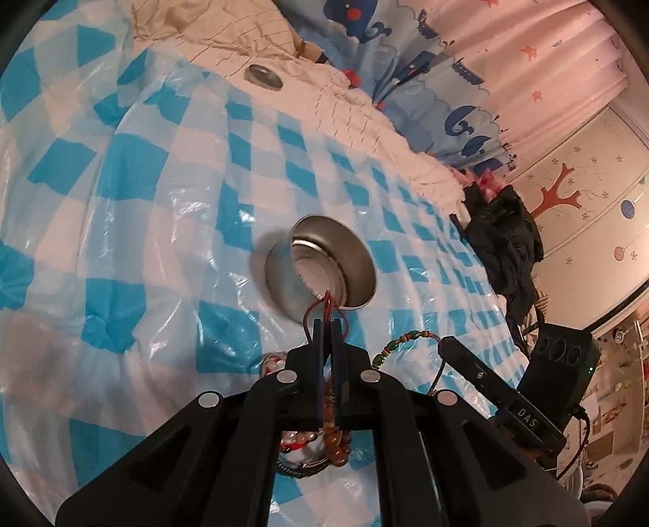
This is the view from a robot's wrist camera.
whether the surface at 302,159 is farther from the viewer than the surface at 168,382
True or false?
True
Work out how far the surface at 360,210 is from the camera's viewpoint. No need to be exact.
About 37 cm
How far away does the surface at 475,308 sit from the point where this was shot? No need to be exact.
About 58 cm
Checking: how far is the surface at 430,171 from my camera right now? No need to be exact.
About 89 cm
